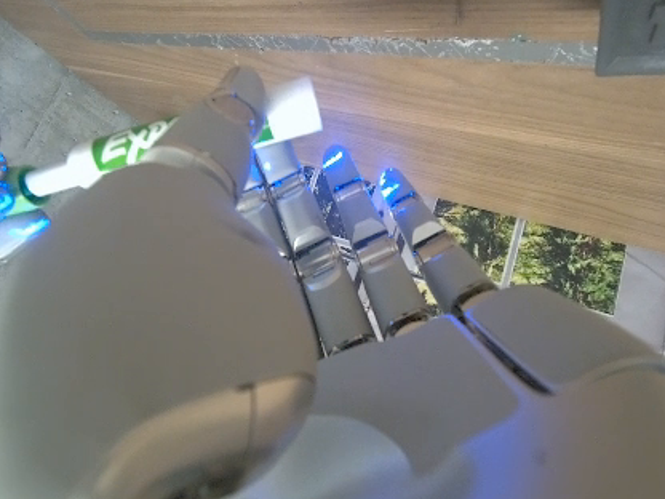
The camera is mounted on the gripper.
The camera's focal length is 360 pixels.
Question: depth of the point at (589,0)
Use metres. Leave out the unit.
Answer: 0.19

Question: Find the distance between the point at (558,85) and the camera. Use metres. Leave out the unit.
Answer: 0.25

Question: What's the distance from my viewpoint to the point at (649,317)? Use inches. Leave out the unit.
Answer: 15

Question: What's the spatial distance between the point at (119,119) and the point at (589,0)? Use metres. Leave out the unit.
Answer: 0.87

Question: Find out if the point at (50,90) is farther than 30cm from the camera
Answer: yes

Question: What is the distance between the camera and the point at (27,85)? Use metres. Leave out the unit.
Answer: 0.68

